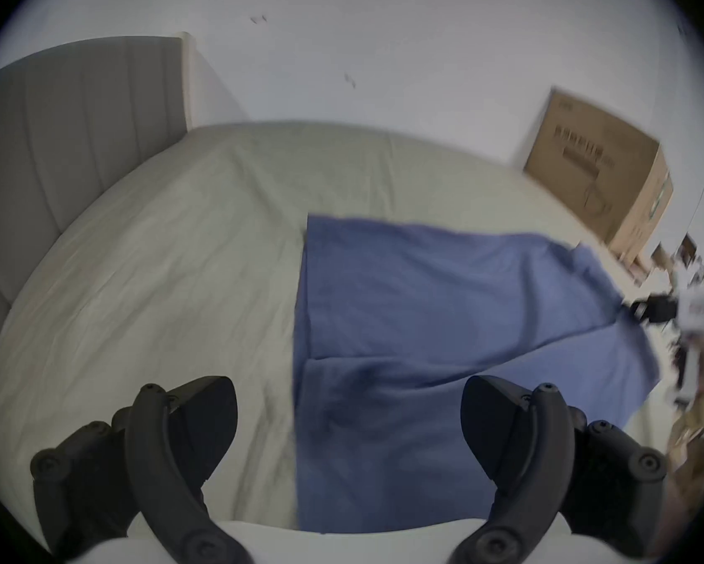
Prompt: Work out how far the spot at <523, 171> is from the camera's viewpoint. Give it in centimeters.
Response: 90.3 cm

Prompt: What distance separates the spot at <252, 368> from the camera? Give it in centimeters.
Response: 14.7 cm

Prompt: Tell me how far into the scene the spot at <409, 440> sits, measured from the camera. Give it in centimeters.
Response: 12.8 cm

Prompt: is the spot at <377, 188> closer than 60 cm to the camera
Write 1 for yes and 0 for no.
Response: 1

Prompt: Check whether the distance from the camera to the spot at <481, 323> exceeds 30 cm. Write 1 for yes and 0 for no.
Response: 0

